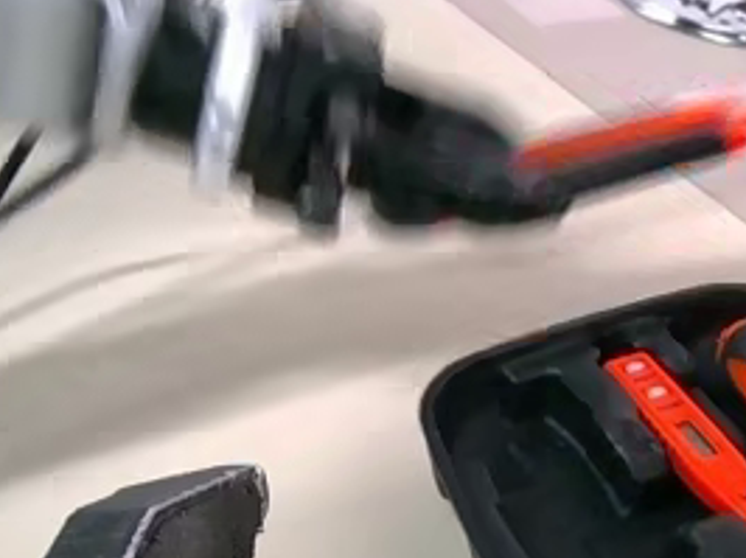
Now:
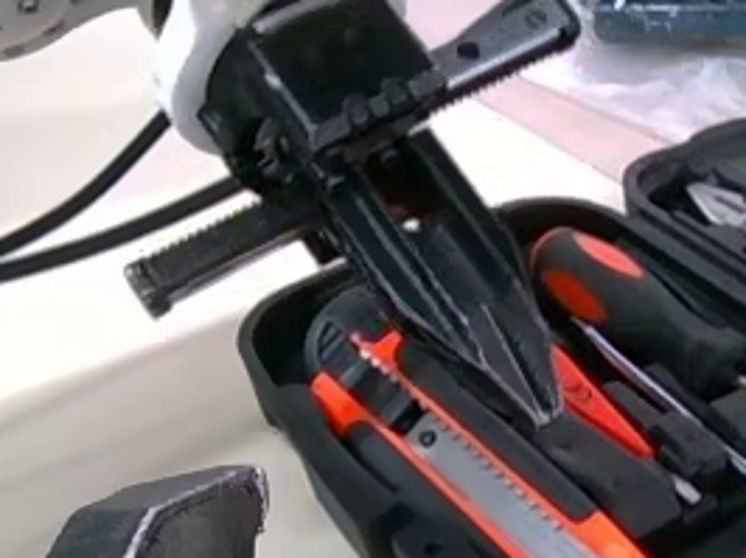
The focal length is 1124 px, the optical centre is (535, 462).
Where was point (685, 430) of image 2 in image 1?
out of view
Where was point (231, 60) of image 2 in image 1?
moved
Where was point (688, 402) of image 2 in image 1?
out of view
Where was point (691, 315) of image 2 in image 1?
out of view
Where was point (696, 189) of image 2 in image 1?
out of view
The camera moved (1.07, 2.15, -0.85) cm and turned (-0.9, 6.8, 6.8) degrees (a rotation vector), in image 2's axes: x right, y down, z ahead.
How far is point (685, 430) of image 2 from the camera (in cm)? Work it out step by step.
Match in image 1: out of view, so can't triangulate
Estimated depth ≈ 31.1 cm
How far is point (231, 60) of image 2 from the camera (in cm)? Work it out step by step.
Match in image 1: it moved, so can't triangulate
Estimated depth ≈ 25.3 cm
